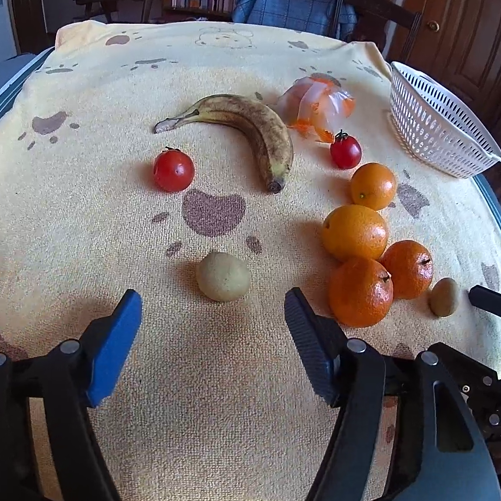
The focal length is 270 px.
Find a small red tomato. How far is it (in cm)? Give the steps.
Pixel: (172, 170)
Edges: (156, 158), (190, 184)
Span in the image = sqrt((190 - 156)**2 + (184 - 158)**2) = 43 px
True span ~ 2.8 cm
Depth = focal length * true span / span in the image = 270 * 2.8 / 43 = 17.6 cm
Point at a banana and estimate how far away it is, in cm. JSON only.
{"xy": [267, 135], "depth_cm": 19.2}
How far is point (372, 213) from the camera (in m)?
0.145
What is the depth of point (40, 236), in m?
0.153
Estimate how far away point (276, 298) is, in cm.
14.4
